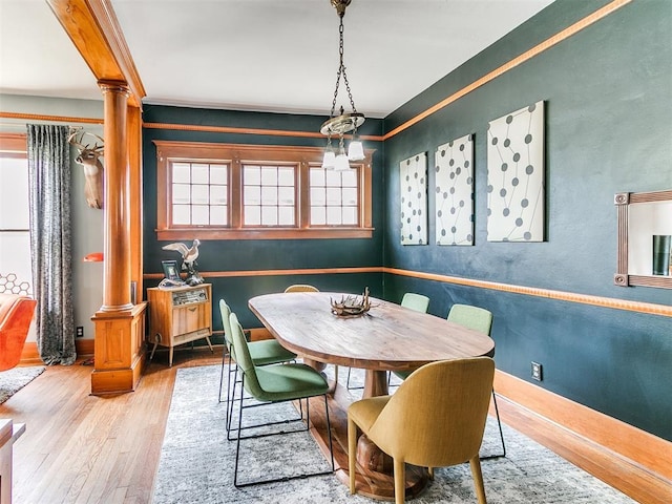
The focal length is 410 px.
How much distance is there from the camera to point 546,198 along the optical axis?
289 cm

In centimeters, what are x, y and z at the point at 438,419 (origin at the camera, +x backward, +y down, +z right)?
(-156, 64, 39)

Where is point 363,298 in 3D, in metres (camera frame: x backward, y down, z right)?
(-2.97, 0.34, 0.20)

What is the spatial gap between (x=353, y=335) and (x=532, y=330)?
162 centimetres

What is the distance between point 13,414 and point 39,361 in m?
1.52

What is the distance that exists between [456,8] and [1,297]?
440 cm

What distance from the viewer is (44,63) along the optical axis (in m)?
3.71

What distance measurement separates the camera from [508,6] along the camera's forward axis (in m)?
2.84

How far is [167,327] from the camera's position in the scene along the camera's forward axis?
4.26 metres

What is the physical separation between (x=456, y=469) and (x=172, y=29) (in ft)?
11.7

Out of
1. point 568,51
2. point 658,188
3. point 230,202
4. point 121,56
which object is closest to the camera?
point 658,188

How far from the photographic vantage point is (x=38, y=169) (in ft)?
14.4

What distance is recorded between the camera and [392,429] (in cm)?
165

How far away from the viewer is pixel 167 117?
15.9 ft

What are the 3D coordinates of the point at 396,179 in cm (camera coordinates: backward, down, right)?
(-518, -92, 76)

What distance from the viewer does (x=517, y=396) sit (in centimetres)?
319

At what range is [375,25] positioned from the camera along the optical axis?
307 cm

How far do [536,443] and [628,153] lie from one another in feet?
6.00

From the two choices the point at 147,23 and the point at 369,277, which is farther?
the point at 369,277

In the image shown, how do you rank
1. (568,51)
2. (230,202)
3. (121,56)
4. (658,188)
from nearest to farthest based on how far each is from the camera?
(658,188) → (568,51) → (121,56) → (230,202)

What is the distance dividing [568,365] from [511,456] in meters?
0.75

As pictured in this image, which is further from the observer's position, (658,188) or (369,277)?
(369,277)
